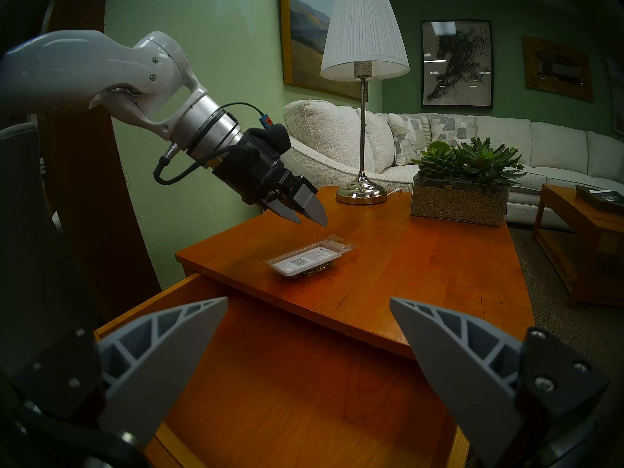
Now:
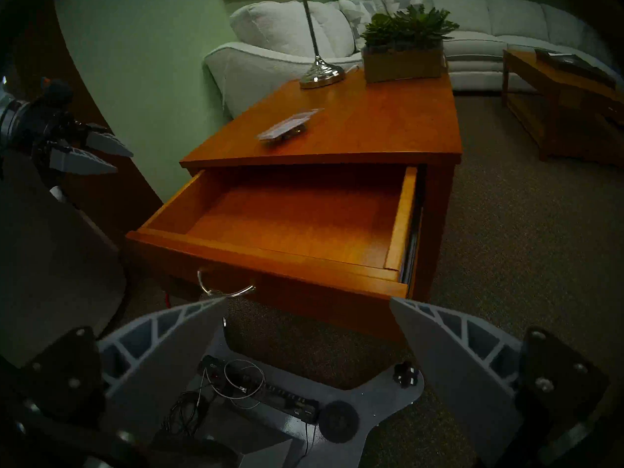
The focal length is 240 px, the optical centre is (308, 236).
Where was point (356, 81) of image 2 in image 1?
[399, 209]
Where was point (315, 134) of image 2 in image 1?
[343, 278]
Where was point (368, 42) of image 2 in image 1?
[422, 172]
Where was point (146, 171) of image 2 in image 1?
[151, 236]
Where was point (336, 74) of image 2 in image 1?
[377, 195]
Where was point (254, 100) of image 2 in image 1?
hidden
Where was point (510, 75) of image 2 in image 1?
[545, 210]
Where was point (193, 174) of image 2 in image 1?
[187, 274]
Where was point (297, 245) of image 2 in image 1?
[280, 442]
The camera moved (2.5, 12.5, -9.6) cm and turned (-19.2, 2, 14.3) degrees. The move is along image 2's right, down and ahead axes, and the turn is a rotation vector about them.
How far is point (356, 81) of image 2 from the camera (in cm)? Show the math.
Same point in image 1: (399, 209)
Lens distortion: too large to triangulate
Estimated depth ~ 64.1 cm
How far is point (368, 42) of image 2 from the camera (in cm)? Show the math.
Same point in image 1: (422, 172)
Lens distortion: too large to triangulate
Estimated depth ~ 54.9 cm
